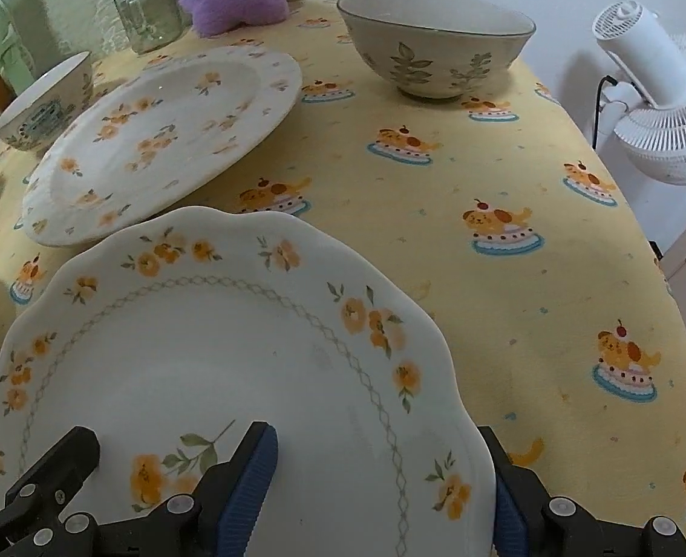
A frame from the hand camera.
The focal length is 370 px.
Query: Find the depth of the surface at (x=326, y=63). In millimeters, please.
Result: Around 279 millimeters.
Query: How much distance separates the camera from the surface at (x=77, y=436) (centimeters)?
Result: About 10.7 centimeters.
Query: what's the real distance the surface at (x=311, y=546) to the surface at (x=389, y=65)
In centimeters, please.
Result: My estimate is 24.1 centimeters.
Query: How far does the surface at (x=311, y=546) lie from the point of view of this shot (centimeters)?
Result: 9.7 centimeters or so.
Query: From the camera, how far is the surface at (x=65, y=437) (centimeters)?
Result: Depth: 10.4 centimeters.
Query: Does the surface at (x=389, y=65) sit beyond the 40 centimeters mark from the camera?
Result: No
